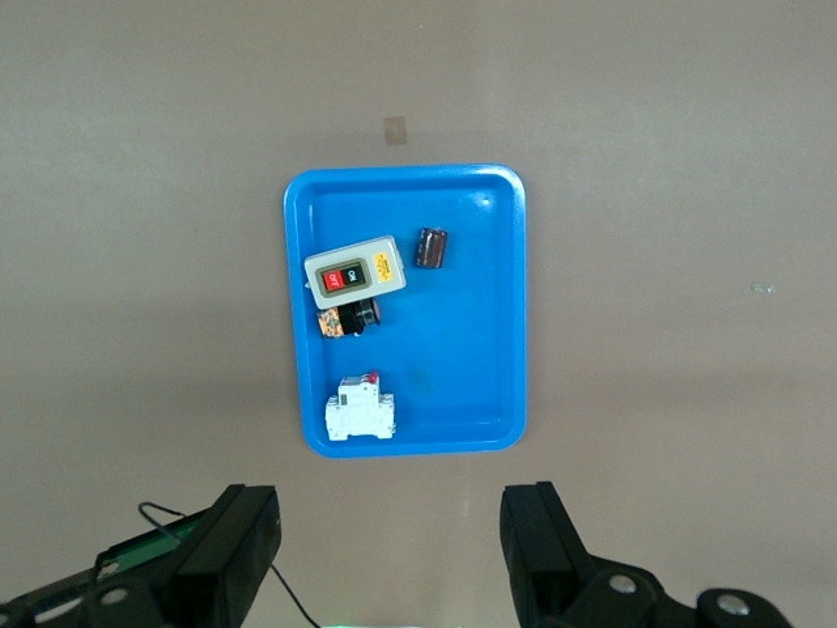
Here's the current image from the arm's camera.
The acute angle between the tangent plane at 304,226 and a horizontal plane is 62 deg.
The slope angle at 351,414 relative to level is 4 deg.
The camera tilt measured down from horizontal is 79 deg.
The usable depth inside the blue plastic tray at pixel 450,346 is 3.1 cm.
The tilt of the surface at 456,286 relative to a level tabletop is 0 deg.
